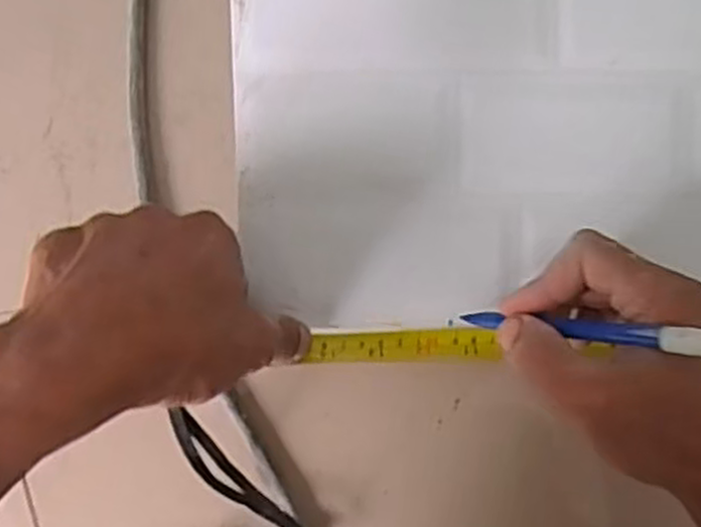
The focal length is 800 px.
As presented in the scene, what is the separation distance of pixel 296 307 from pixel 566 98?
178mm

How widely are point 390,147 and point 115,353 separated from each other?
0.601ft

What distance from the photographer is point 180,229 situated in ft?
1.187

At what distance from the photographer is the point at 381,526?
1.551 feet

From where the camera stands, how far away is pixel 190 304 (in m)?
0.336

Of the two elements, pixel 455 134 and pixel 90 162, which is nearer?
pixel 455 134

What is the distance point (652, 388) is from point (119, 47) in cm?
34.2

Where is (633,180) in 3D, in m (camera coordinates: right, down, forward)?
(0.148, -0.043, 0.408)

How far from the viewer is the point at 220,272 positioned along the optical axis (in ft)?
1.174

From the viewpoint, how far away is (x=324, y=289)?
0.424 metres

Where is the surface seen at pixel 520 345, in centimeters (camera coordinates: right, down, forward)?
(7.8, 3.7, 35.5)

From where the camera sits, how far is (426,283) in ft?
1.391

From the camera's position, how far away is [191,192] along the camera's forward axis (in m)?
0.484

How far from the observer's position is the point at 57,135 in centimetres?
48.5

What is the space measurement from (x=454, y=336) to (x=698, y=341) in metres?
0.146

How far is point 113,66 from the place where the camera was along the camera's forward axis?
18.87 inches

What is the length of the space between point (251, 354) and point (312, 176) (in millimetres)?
110

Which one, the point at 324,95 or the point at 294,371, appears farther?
the point at 294,371

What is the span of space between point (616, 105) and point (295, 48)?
0.168 meters

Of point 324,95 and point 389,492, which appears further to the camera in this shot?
point 389,492

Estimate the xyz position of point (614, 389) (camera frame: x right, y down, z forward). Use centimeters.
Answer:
(11.1, 5.3, 32.0)
